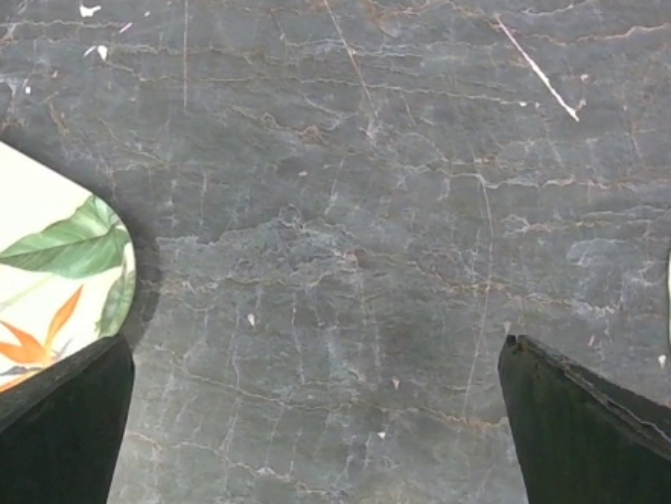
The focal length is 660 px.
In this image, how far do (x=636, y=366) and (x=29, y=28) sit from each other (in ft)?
1.126

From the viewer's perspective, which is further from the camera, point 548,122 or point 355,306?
point 548,122

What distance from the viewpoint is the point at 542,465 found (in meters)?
0.123

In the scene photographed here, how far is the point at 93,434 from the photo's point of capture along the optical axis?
12.2 cm

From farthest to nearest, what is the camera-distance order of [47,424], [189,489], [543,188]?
[543,188] > [189,489] > [47,424]

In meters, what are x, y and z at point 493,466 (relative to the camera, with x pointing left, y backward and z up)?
(-0.071, -0.292, -0.096)

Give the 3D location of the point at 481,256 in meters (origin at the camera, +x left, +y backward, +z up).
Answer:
(-0.069, -0.313, -0.002)

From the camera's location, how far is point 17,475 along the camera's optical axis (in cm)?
9.2

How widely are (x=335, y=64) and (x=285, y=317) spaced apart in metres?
0.130

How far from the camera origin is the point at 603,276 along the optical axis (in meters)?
0.311

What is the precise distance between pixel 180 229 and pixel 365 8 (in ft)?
0.484

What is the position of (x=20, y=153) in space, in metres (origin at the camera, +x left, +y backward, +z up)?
(0.157, -0.324, 0.049)

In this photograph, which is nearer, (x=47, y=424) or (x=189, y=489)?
(x=47, y=424)

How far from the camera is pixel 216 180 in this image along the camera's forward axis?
32.2cm

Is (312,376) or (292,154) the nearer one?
(312,376)

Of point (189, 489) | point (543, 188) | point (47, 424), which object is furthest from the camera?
point (543, 188)

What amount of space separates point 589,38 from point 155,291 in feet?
0.820

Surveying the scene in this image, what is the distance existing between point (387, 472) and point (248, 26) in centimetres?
22.9

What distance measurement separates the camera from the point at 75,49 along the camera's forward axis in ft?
1.105

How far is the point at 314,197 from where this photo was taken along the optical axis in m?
0.320

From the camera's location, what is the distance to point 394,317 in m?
0.307

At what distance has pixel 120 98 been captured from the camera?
331mm

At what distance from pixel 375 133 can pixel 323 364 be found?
4.56 inches
